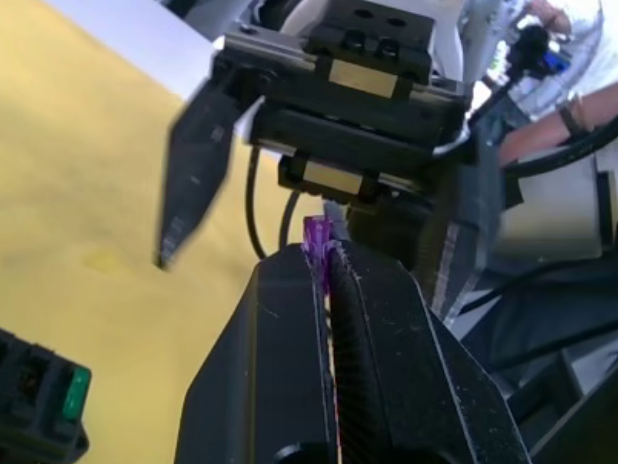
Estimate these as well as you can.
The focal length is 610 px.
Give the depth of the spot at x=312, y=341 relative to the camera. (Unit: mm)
68 millimeters
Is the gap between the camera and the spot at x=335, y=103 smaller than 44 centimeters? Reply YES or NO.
YES
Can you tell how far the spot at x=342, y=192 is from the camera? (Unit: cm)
20.2 centimeters
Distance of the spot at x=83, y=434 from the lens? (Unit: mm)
223 millimeters
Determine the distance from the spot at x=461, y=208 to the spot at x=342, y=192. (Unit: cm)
5.1 centimeters
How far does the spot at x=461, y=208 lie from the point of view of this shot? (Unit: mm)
161 millimeters
